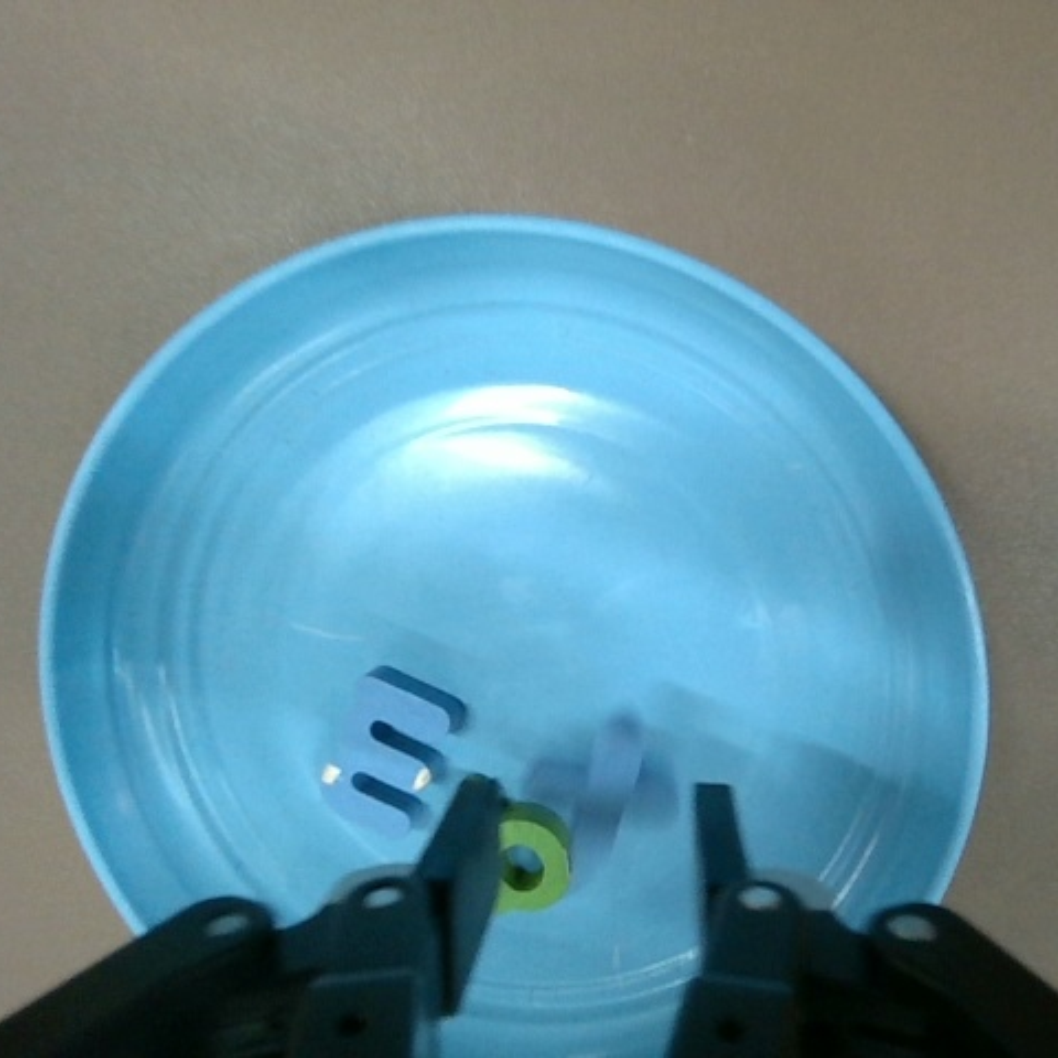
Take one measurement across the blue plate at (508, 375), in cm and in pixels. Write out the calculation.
True span: about 19.7 cm
Opposite edges: (40, 637), (981, 637)
Span in pixels = 981 - 40 = 941 px
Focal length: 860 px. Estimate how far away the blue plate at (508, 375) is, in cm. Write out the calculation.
Distance = focal length * true span / span in pixels = 860 * 19.7 / 941 = 18.0 cm
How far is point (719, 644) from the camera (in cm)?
19.3
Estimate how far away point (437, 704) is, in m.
0.195
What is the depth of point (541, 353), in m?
0.181
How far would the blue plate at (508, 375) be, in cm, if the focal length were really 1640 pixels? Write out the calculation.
Distance = focal length * true span / span in pixels = 1640 * 19.7 / 941 = 34.3 cm
